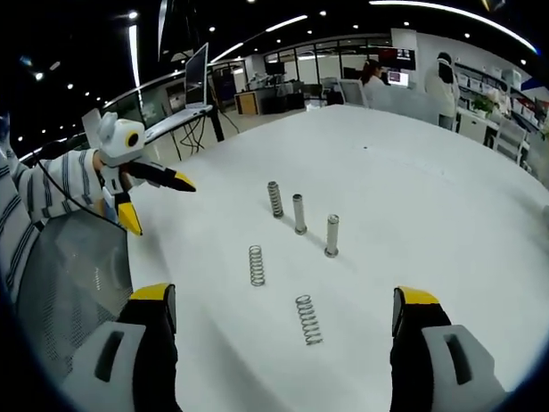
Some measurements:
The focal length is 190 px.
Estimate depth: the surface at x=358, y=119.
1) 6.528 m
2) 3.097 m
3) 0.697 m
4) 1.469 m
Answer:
3)
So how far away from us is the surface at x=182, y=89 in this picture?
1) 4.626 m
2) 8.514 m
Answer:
1)
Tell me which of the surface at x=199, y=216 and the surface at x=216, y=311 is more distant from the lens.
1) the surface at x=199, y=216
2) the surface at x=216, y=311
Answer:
1)
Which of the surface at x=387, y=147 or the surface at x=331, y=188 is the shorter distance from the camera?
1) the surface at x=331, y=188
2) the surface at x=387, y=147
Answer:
1)
